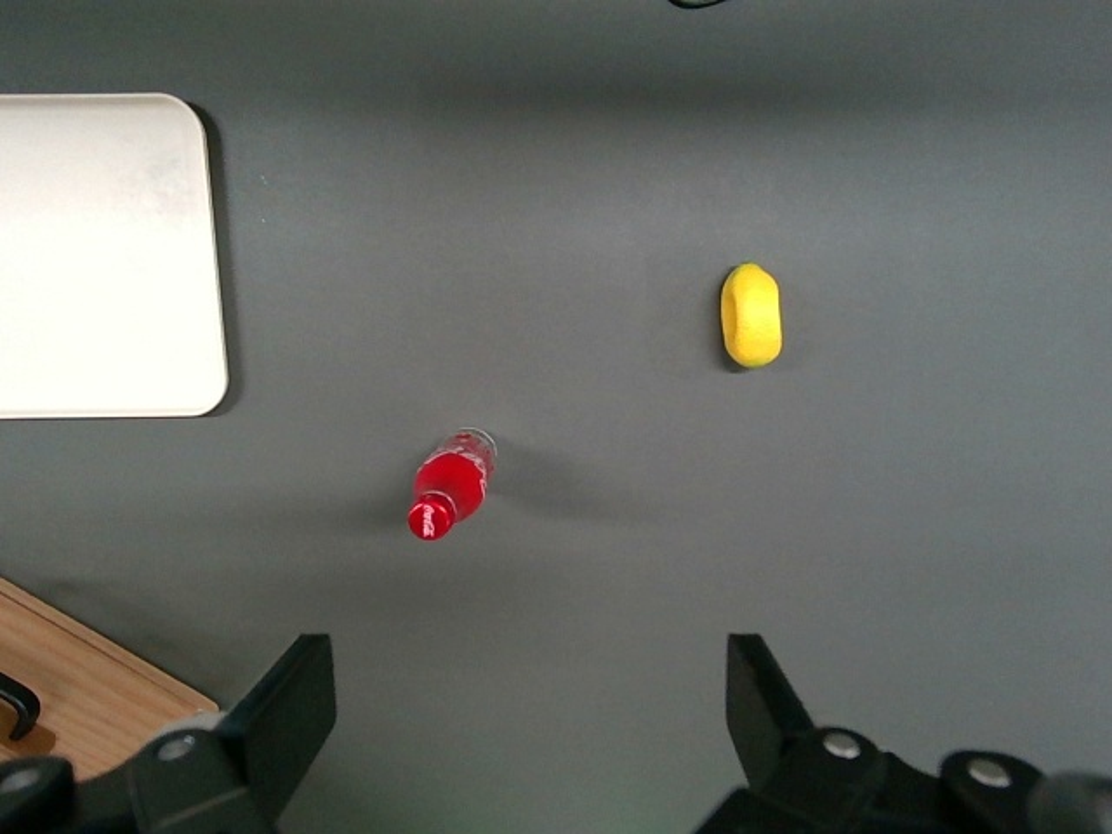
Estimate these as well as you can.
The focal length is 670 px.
Q: Measured against the yellow lemon, does the red bottle sit left or right in the frame?
A: Left
Q: Is the yellow lemon less broad than 64 millimeters? Yes or no?
A: Yes
Q: In the picture, does the path from the cabinet seen at (96,687) to the yellow lemon go down or up?
A: Up
Q: Hey, in this wrist-cam shot, is the red bottle down or up from the yellow lemon?
A: Down
Q: Looking at this image, is the yellow lemon placed to the right or the left of the cabinet seen at (96,687)?
A: Right
